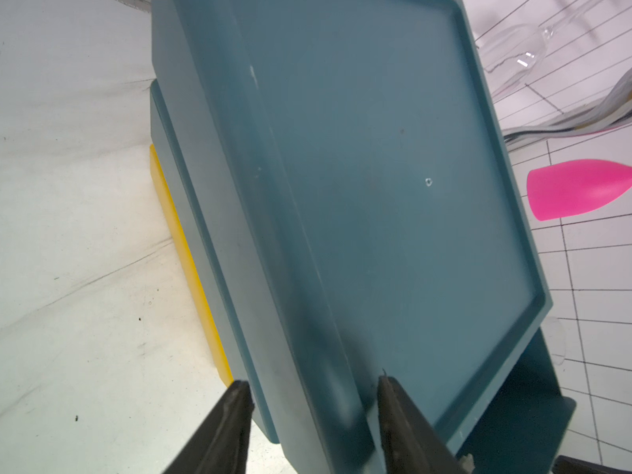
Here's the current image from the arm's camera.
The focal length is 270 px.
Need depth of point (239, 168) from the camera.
~8.4 centimetres.
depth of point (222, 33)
~8.2 centimetres.
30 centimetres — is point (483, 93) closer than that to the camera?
Yes.
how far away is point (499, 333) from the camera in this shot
~15.1 centimetres.
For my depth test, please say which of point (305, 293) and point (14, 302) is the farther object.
Point (14, 302).
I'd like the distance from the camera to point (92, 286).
~22.1 centimetres.
